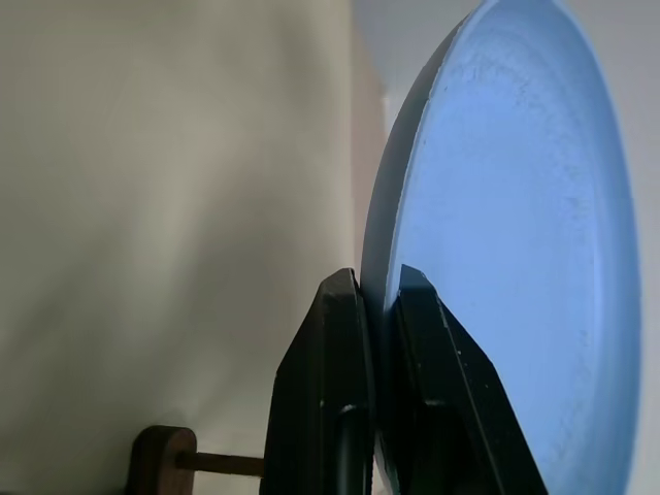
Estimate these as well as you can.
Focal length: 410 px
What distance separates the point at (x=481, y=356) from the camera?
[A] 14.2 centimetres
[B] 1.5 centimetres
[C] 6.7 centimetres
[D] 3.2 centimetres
[C]
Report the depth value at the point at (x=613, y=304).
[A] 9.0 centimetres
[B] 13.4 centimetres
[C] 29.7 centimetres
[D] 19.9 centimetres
[D]
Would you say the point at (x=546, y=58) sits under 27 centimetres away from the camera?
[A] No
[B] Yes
[B]
